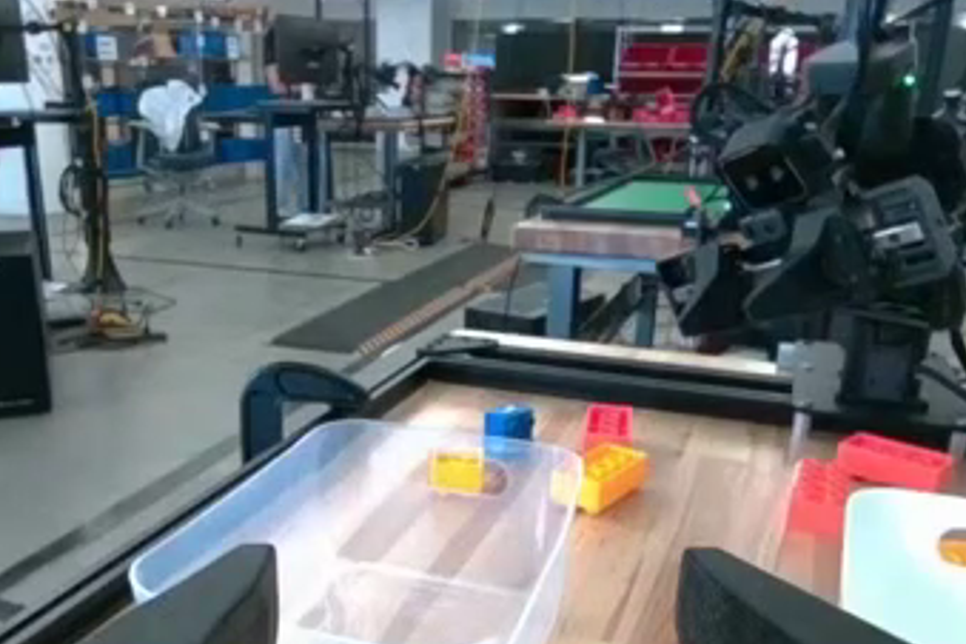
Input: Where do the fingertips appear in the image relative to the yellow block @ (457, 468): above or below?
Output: Below.
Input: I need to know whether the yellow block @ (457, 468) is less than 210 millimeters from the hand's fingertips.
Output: Nope.
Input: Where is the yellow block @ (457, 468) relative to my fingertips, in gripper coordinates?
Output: Right: 12 millimeters; down: 125 millimeters; forward: 348 millimeters.
